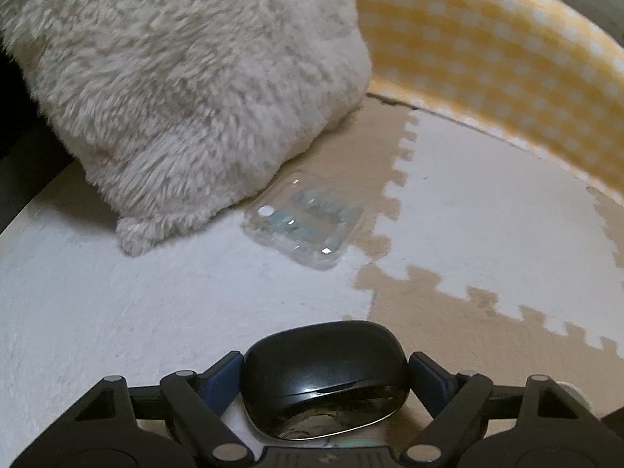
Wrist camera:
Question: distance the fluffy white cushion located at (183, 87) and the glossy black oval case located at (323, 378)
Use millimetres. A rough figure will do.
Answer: The segment joining the fluffy white cushion located at (183, 87) and the glossy black oval case located at (323, 378) has a length of 172mm.

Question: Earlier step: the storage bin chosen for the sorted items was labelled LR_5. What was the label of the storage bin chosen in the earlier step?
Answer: LR_5

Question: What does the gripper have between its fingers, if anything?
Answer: A shiny black rounded object

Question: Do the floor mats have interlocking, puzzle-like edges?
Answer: Yes, the mats have interlocking puzzle-like edges.

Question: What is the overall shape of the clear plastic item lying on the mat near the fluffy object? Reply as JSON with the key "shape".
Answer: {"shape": "rounded square"}

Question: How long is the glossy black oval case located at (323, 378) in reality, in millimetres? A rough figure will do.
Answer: Physically, the glossy black oval case located at (323, 378) is about 74mm in length.

